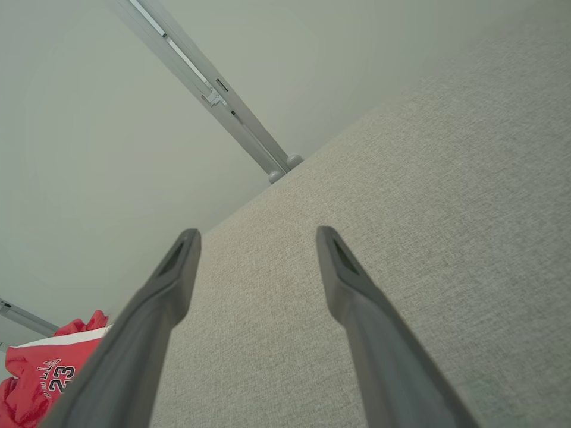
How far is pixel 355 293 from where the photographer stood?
0.273ft

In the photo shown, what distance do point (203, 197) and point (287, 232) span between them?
480 millimetres

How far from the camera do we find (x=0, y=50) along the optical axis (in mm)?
520

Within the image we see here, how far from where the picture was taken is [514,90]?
27.2 centimetres

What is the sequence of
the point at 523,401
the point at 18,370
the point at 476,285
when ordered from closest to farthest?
1. the point at 523,401
2. the point at 476,285
3. the point at 18,370

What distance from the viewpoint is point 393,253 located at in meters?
0.230

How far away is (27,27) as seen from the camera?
509 millimetres

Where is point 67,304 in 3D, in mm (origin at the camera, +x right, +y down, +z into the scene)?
(-732, 306, 890)

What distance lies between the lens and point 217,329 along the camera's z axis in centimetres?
29.0

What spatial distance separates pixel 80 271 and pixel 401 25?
3.424 ft

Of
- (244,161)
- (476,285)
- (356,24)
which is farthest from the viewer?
(244,161)

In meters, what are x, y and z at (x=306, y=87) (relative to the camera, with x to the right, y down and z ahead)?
(0.043, -0.271, 0.633)

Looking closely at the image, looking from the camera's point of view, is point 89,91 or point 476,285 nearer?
point 476,285

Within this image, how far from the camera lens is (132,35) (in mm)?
546

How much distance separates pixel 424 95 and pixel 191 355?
1.261ft

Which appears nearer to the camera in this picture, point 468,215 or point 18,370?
point 468,215

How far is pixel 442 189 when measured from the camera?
24.4 cm

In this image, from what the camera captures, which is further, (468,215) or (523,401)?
(468,215)

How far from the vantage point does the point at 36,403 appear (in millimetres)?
379

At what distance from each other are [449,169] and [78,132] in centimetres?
73.8

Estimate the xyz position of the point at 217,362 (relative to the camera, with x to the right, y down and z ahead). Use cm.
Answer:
(-6.2, 13.7, 26.1)

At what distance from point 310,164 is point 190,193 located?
43.2 cm

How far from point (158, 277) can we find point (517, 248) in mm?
200
